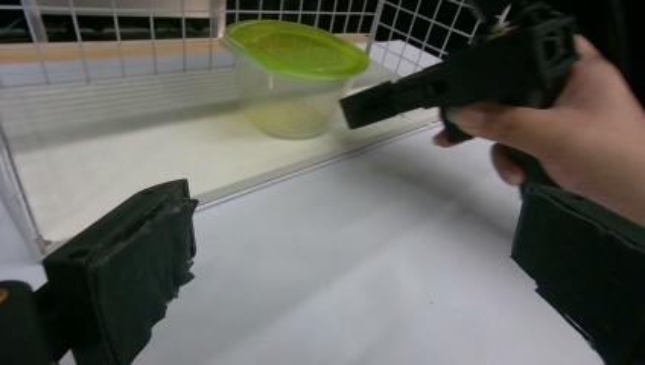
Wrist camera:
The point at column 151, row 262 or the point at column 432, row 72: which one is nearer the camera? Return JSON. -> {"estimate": "point at column 151, row 262"}
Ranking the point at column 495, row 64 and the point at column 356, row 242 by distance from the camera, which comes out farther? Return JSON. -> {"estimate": "point at column 356, row 242"}
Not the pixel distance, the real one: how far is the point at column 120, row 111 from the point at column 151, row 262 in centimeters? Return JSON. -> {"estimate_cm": 21.4}
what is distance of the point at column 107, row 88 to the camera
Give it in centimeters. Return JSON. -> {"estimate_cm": 25.8}
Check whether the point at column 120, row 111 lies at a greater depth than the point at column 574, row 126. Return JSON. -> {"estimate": true}
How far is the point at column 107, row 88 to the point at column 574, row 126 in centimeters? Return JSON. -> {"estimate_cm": 31.5}
